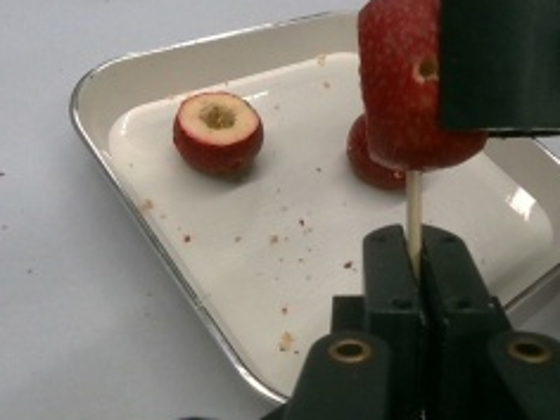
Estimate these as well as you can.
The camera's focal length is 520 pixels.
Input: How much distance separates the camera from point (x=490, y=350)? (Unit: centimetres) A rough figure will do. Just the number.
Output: 6
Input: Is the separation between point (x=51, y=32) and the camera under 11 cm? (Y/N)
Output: N
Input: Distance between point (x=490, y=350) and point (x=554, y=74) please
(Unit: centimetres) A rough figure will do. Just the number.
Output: 4
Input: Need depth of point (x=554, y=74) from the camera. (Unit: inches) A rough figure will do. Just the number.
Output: 3
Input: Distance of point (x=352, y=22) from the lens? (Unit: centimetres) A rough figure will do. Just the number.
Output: 24
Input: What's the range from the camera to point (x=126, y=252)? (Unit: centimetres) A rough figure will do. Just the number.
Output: 17
